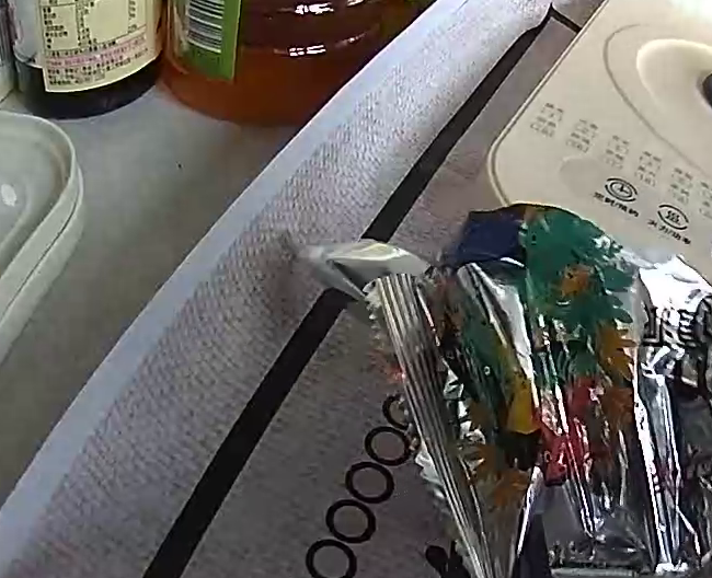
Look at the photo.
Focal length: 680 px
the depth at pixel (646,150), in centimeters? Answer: 20.8 cm
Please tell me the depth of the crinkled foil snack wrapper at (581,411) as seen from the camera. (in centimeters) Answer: 10.9 cm
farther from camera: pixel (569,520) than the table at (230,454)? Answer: no
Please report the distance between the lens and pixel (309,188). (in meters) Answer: 0.182 m
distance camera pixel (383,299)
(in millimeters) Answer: 128 mm
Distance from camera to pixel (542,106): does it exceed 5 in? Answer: yes
